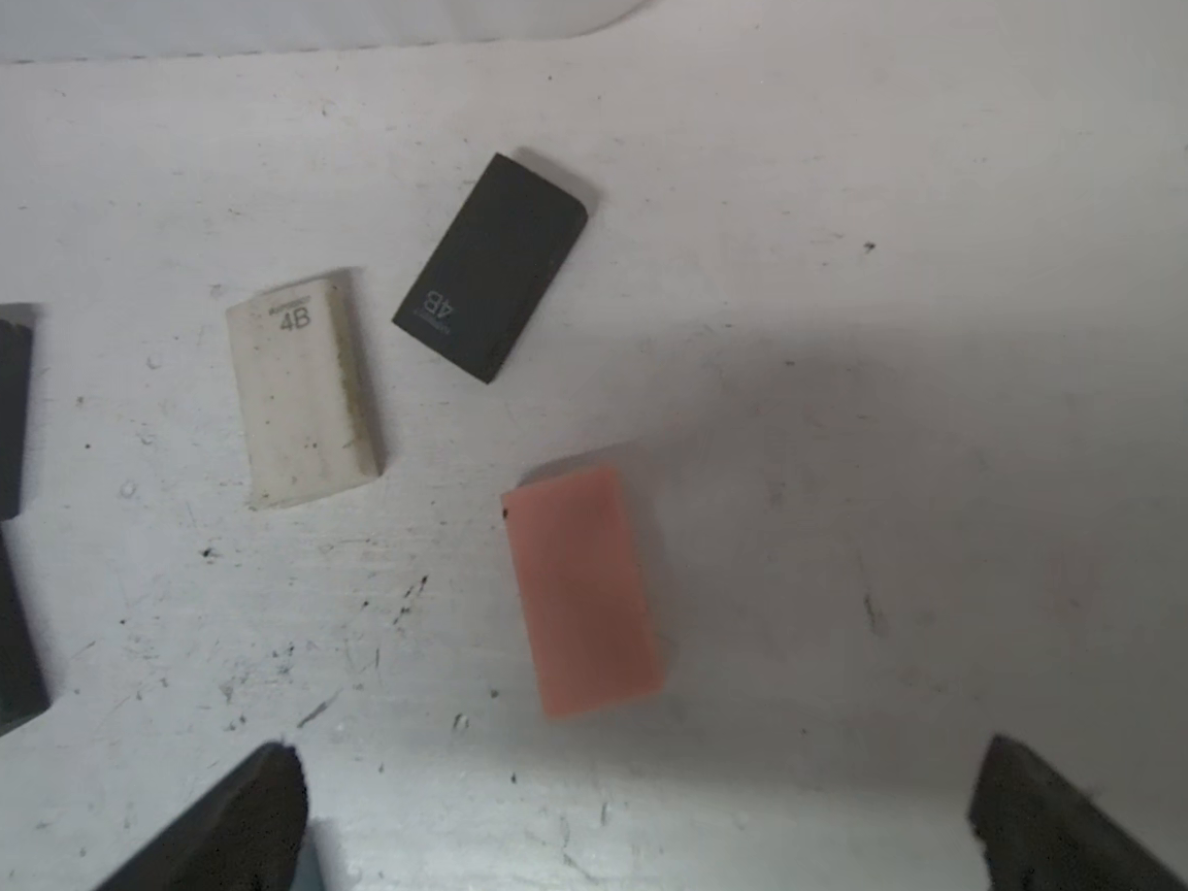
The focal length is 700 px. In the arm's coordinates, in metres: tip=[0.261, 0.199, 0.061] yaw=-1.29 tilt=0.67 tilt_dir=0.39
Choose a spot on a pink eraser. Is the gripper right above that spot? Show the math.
Pink eraser: pixel (594, 650)
Where the gripper would land: (659, 692)
Offset right in the image ≈ -0.013 m
Offset up in the image ≈ 0.009 m
Image right, in the arm's axes = (cos(yaw), sin(yaw)) = (cos(-1.29), sin(-1.29)) = (0.277, -0.961)
Image up, in the arm's axes = (-sin(yaw), cos(yaw)) = (0.961, 0.277)
Move = offset right × image right + offset up × image up = -0.013 × (0.277, -0.961) + 0.009 × (0.961, 0.277) = (0.005, 0.015) m
Goal = tip + move = (0.261, 0.199) + (0.005, 0.015) = (0.266, 0.214) m
Length of the move = √(0.005² + 0.015²) = 0.016 m
Lined up (within 0.02 m)? 0.016 < 0.02, so yes
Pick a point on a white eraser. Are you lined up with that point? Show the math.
White eraser: pixel (305, 426)
Where the gripper would land: (659, 692)
Offset right in the image ≈ -0.078 m
Offset up in the image ≈ 0.053 m
Image right, in the arm's axes = (cos(yaw), sin(yaw)) = (cos(-1.29), sin(-1.29)) = (0.277, -0.961)
Image up, in the arm's axes = (-sin(yaw), cos(yaw)) = (0.961, 0.277)
Move = offset right × image right + offset up × image up = -0.078 × (0.277, -0.961) + 0.053 × (0.961, 0.277) = (0.029, 0.090) m
Goal = tip + move = (0.261, 0.199) + (0.029, 0.090) = (0.290, 0.289) m
Length of the move = √(0.029² + 0.090²) = 0.095 m
Lined up (within 0.02 m)? 0.095 ≥ 0.02, so no
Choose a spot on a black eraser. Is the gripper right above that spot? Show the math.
Black eraser: pixel (484, 279)
Where the gripper would land: (659, 692)
Offset right in the image ≈ -0.039 m
Offset up in the image ≈ 0.083 m
Image right, in the arm's axes = (cos(yaw), sin(yaw)) = (cos(-1.29), sin(-1.29)) = (0.277, -0.961)
Image up, in the arm's axes = (-sin(yaw), cos(yaw)) = (0.961, 0.277)
Move = offset right × image right + offset up × image up = -0.039 × (0.277, -0.961) + 0.083 × (0.961, 0.277) = (0.069, 0.060) m
Goal = tip + move = (0.261, 0.199) + (0.069, 0.060) = (0.330, 0.259) m
Length of the move = √(0.069² + 0.060²) = 0.091 m
Lined up (within 0.02 m)? 0.091 ≥ 0.02, so no
